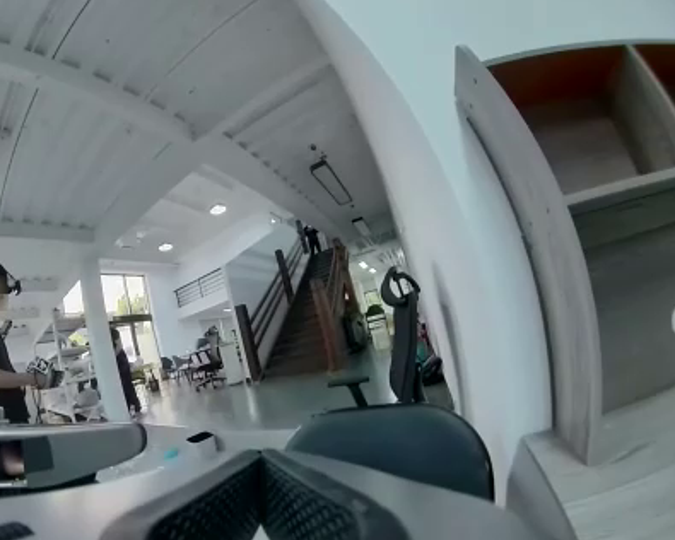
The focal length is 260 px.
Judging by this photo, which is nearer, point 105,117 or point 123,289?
point 105,117

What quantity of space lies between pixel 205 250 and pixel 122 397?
3.15 metres

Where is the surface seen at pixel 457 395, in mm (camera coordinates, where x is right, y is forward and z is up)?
(632, 1211, -593)

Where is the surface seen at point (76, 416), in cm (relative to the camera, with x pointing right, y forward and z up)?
(-320.5, 178.4, -174.6)

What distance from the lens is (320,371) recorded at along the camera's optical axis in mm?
3514

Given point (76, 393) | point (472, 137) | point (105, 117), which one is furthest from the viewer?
point (76, 393)

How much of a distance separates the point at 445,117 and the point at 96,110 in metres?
2.26

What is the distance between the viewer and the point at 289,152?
2.84m

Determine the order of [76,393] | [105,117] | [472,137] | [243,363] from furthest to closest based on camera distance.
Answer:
[243,363] > [76,393] > [105,117] > [472,137]

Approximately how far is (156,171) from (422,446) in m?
2.84

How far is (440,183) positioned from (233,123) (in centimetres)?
200.2

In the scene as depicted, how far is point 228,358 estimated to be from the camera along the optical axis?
367.4 cm

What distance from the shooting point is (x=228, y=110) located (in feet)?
6.08

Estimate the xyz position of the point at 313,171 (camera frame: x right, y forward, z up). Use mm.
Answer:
(-220, 2749, 1042)

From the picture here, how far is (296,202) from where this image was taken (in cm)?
374.8

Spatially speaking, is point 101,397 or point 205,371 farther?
point 205,371

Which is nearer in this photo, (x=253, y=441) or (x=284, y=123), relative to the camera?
(x=253, y=441)

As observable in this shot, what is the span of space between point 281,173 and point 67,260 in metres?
3.46

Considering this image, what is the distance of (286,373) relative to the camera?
3.67 m

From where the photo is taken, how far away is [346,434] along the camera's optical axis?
0.47 m

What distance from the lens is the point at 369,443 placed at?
0.45 metres

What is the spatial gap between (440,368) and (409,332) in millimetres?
1397

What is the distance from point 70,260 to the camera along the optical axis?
2563 millimetres
